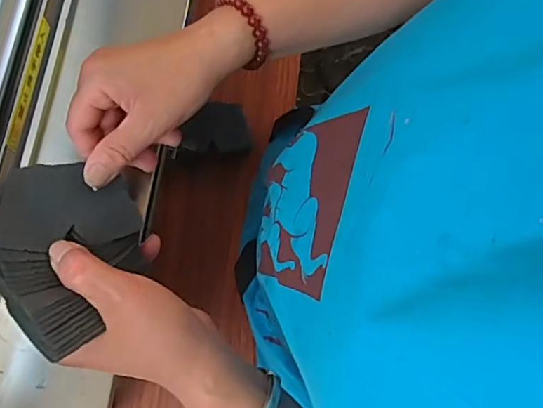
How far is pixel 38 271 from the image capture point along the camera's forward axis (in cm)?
30.1

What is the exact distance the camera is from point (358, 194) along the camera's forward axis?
0.25 meters

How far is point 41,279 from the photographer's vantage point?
0.980 feet

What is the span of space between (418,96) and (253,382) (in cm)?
19.3

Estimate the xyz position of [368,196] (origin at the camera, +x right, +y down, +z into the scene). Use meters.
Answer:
(0.041, -0.005, 0.241)

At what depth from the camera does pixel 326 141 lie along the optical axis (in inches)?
12.13

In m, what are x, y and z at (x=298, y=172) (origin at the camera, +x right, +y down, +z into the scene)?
(0.015, -0.021, 0.329)

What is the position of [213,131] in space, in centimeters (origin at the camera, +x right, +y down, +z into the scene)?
(-6.6, -8.2, 58.5)

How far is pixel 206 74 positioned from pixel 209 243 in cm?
31.6

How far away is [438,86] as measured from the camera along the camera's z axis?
0.23m

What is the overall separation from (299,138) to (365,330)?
0.15m

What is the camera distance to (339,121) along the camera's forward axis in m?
0.30

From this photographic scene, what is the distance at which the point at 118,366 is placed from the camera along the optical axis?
11.84 inches

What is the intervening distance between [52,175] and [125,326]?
110 millimetres

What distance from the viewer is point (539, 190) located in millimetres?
191

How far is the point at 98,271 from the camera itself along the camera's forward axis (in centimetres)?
29.2
